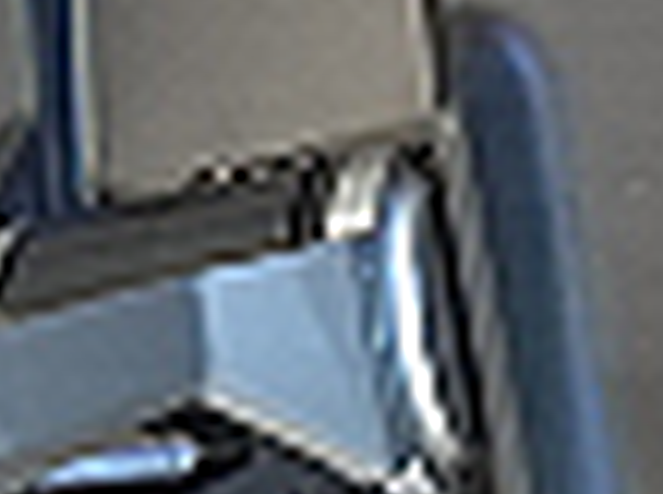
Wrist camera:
<question>In three-dimensional space, how far apart are the surface at (x=608, y=54) and the surface at (x=78, y=439) (mm)?</question>
<answer>257</answer>
<question>I need to know which of the surface at (x=403, y=234) and the surface at (x=608, y=54) is farther from the camera.</question>
<answer>surface at (x=608, y=54)</answer>
<question>how much farther is the surface at (x=379, y=331) compared to the surface at (x=198, y=331)
(Unit: mm)</question>
<answer>79</answer>
<question>closest to cam between the surface at (x=114, y=379) and the surface at (x=174, y=451)?</question>
<answer>surface at (x=114, y=379)</answer>
<question>what depth is the surface at (x=78, y=439) at
(Unit: mm)</question>
<answer>208</answer>
